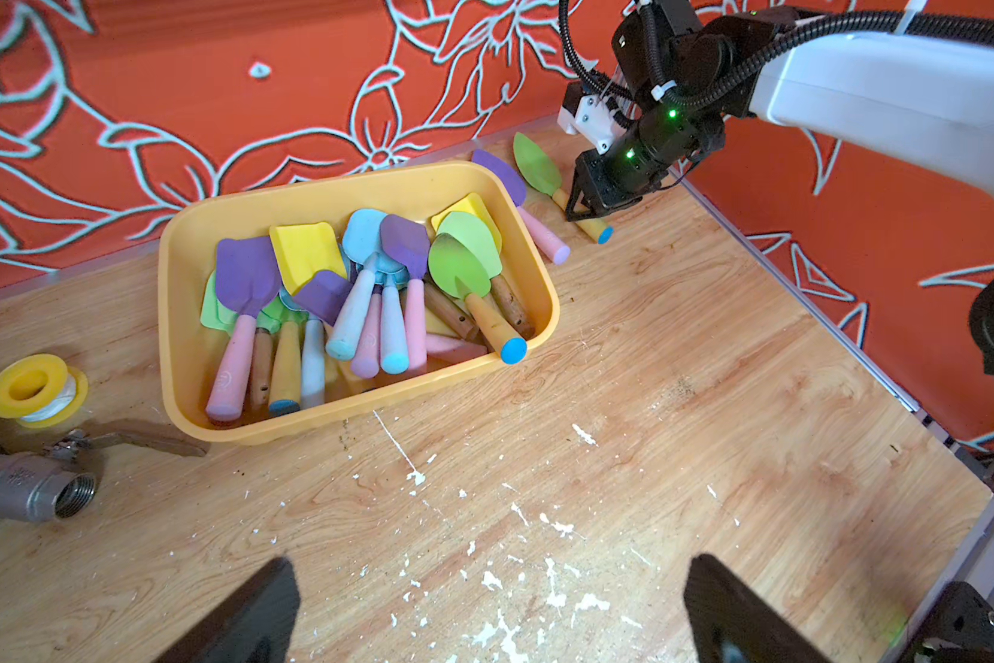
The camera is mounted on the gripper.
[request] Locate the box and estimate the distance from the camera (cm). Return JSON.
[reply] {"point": [355, 179], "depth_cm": 44.5}
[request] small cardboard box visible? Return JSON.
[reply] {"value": false}
